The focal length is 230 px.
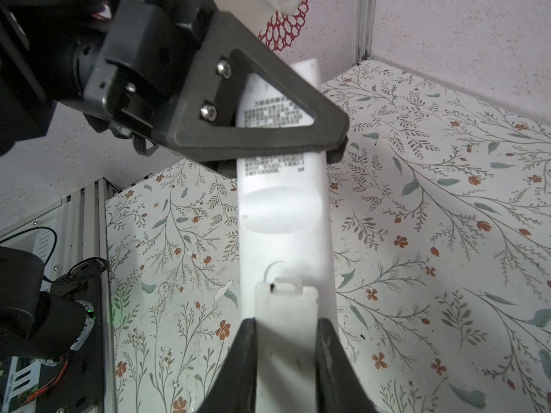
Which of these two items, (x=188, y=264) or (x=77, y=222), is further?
(x=77, y=222)

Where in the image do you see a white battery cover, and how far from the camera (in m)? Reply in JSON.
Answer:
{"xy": [286, 304], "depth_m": 0.089}

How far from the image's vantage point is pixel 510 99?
0.41m

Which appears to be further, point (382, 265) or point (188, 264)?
point (188, 264)

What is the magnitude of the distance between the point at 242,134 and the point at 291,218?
0.143 ft

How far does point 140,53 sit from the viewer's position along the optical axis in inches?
3.73

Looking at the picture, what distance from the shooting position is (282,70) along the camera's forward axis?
108mm

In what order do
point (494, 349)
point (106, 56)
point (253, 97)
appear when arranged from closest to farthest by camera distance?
point (106, 56)
point (253, 97)
point (494, 349)

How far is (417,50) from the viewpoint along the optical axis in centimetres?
51.7

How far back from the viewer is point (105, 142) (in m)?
0.50

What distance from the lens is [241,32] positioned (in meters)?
0.11

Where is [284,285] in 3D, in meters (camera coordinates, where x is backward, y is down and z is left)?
(-0.093, 0.030, -0.004)

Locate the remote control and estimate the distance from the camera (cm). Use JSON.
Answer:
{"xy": [283, 211], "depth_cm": 11.4}

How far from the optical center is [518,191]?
0.980ft

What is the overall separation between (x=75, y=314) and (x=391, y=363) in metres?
0.38

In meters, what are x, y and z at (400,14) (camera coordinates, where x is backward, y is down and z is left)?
(-0.511, -0.418, -0.292)

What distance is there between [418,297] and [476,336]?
0.06m

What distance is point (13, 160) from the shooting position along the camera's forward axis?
442mm

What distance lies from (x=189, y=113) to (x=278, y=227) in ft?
0.21
